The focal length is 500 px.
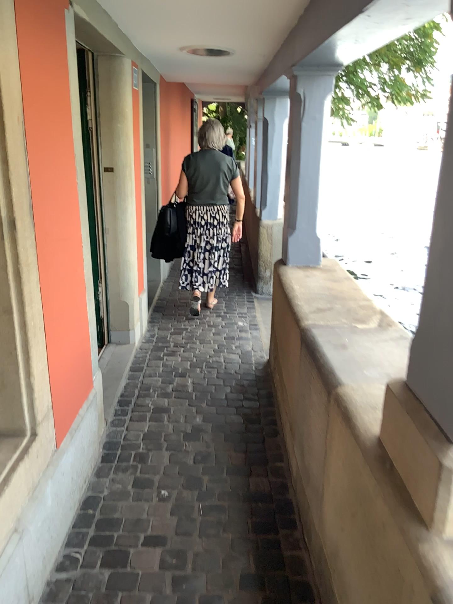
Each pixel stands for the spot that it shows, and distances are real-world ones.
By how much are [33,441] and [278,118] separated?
12.0 ft

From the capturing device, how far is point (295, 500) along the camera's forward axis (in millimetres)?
2105

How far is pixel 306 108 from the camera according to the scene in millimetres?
2877

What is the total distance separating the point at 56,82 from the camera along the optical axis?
170 cm

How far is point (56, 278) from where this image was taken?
181 cm

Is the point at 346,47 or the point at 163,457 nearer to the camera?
the point at 346,47

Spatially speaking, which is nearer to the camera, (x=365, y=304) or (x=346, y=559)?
(x=346, y=559)

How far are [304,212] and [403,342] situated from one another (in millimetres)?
1311

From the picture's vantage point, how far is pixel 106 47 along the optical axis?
2918mm

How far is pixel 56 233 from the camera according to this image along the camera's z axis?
1.82 m

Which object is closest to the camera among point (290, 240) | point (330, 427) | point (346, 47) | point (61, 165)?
point (330, 427)

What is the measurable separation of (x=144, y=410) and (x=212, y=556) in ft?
3.68

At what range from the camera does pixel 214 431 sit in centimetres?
266

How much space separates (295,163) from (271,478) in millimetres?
1809

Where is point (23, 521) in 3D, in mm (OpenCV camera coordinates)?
(-626, 701, 1555)

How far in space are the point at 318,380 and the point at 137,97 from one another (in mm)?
2332

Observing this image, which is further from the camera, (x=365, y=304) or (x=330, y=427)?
(x=365, y=304)

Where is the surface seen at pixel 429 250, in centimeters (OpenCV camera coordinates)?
(43, -10, 107)

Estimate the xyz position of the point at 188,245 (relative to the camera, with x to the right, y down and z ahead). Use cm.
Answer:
(-31, -43, 428)

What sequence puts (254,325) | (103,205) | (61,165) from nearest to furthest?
(61,165) → (103,205) → (254,325)

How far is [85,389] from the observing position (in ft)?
7.17

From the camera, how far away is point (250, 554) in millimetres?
1857

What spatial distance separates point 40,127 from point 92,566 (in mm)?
1532
